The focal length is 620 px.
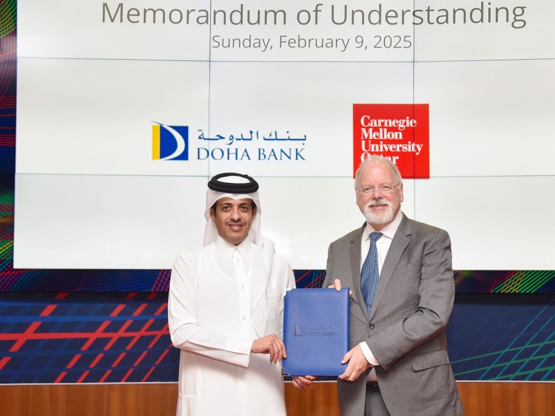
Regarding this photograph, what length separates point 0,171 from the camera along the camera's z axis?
151 inches

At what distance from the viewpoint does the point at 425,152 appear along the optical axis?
3.74 meters

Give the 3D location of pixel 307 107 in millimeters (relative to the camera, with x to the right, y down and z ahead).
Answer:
(185, -627, 3830)

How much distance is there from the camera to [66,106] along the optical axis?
12.7ft

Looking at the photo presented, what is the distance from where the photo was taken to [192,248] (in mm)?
3795

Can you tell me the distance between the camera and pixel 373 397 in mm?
2468

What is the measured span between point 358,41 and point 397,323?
2.07 m

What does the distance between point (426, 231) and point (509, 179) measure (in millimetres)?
1409

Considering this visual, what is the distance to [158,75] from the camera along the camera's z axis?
151 inches

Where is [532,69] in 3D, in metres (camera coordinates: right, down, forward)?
(1.56, -0.85, 3.68)

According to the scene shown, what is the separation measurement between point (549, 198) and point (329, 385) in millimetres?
1755

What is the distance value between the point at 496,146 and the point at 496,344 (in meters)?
1.22

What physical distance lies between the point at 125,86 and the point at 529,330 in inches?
114

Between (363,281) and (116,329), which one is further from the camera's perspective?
(116,329)

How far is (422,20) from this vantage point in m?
3.77

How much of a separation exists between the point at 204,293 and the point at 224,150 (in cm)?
134

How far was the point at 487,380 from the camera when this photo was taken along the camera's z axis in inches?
147

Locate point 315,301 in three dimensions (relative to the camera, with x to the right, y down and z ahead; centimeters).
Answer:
(15, 37, 246)

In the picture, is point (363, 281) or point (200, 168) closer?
point (363, 281)

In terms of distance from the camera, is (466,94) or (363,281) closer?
(363,281)

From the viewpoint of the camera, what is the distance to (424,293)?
7.98 feet
